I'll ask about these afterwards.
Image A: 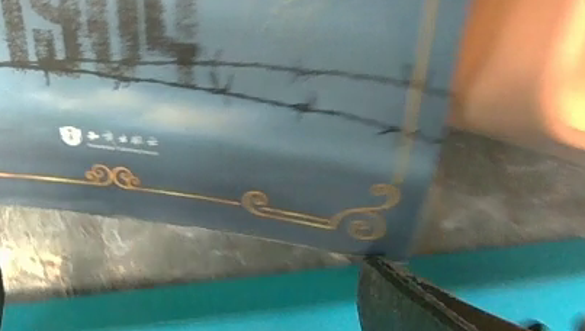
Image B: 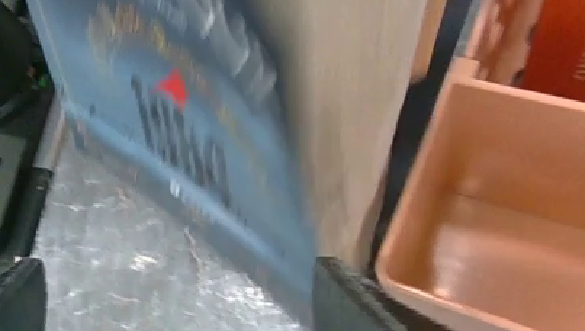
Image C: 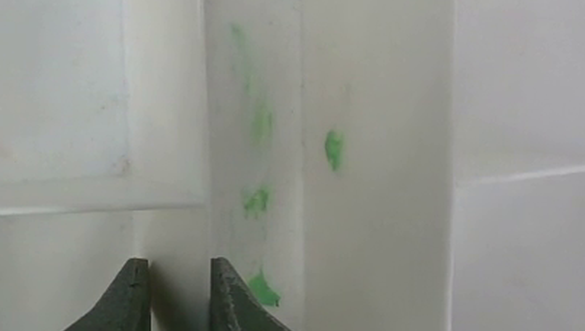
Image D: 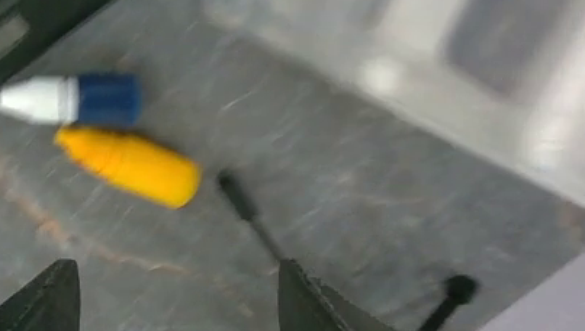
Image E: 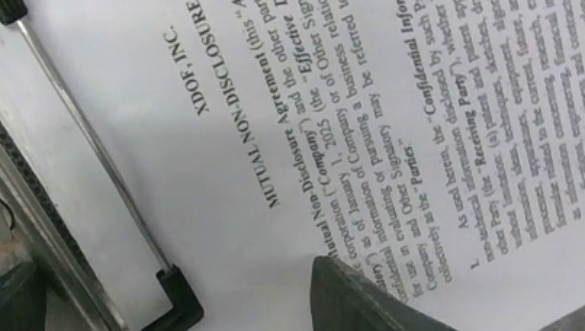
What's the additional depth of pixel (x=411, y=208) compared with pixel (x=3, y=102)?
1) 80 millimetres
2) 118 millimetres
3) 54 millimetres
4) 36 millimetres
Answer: 4
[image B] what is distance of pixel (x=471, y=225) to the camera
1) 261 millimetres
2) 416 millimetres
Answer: 1
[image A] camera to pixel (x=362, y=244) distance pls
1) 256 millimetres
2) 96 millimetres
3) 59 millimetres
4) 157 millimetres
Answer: 4
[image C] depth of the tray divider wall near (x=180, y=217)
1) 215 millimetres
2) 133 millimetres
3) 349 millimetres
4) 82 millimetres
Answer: 2
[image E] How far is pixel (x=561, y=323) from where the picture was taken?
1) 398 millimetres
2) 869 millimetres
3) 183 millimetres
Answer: 3
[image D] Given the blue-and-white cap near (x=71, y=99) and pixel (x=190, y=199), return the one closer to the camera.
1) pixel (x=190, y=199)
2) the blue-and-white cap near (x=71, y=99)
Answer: 2
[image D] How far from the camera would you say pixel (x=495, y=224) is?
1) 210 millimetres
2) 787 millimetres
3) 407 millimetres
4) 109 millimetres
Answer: 3
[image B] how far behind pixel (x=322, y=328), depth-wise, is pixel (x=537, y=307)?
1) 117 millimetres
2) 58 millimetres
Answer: 1
